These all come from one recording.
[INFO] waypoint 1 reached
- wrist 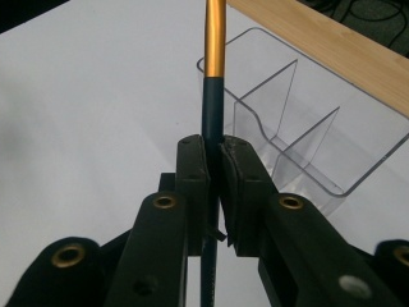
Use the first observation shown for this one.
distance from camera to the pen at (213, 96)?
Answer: 84 mm
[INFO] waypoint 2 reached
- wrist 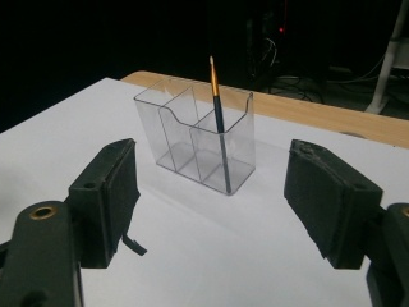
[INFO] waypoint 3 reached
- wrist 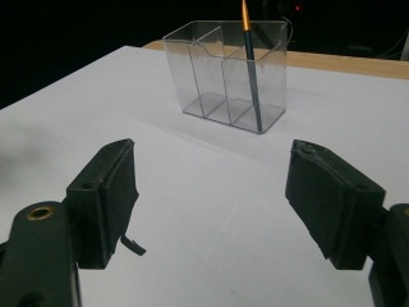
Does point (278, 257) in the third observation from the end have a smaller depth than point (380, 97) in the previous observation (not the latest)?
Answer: yes
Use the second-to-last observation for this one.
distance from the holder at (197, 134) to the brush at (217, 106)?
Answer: 44 mm
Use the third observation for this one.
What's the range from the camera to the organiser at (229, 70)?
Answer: 281 mm
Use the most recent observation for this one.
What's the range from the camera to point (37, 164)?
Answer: 350 mm
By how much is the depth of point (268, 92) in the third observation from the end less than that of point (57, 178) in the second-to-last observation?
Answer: 190 mm
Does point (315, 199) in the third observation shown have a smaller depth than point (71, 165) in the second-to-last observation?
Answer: yes
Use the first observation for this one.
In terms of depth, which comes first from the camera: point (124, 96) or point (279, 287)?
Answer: point (279, 287)
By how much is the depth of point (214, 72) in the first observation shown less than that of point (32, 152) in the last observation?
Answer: 291 mm
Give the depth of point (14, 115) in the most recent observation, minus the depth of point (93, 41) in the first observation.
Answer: 96 mm
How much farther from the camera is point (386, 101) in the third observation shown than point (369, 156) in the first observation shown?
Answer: 125 mm
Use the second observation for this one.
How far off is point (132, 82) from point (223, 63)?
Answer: 1065 mm
